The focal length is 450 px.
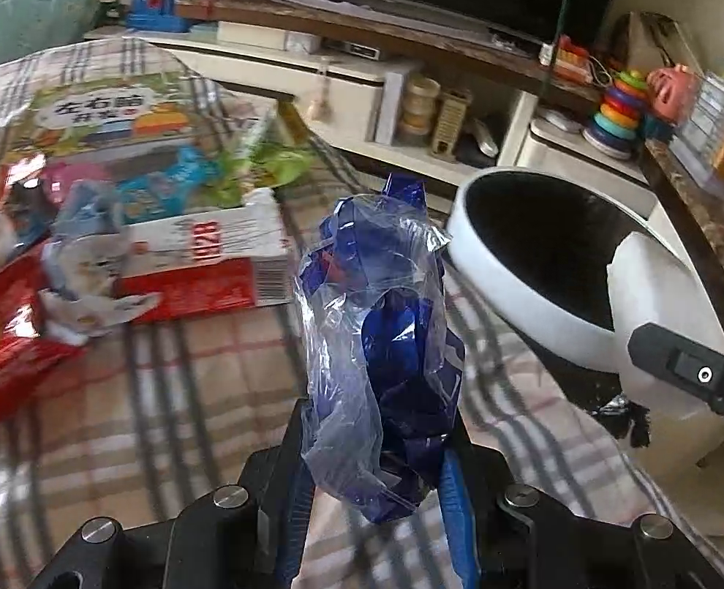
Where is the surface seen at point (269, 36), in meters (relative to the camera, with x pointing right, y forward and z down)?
(-0.277, 1.172, -0.760)

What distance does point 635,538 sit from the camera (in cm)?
6.2

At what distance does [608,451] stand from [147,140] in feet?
1.25

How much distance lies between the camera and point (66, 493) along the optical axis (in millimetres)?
149

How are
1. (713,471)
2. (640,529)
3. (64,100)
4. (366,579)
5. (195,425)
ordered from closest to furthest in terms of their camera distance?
(640,529) → (366,579) → (195,425) → (64,100) → (713,471)

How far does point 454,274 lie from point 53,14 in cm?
172.2

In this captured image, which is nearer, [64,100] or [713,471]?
[64,100]

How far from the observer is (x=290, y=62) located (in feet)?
3.81

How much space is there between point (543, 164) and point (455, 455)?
1.20 metres

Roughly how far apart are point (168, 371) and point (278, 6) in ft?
4.25

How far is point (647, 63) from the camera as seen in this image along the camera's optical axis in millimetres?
1064

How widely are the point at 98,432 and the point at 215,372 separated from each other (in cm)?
6.5

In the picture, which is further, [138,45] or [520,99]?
[520,99]

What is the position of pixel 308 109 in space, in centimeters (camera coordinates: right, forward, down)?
(-15.6, 123.0, -53.0)

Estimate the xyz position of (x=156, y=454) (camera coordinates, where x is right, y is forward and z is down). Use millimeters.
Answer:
(-90, 175, 68)

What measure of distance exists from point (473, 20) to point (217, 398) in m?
1.32

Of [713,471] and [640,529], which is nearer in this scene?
[640,529]

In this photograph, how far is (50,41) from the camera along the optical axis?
3.774 feet

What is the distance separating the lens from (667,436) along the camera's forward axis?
0.59 m

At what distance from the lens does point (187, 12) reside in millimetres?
1161

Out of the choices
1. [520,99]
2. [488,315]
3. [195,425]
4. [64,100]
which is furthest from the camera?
[520,99]

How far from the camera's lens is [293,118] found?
37.0cm

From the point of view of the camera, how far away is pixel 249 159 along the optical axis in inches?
12.97
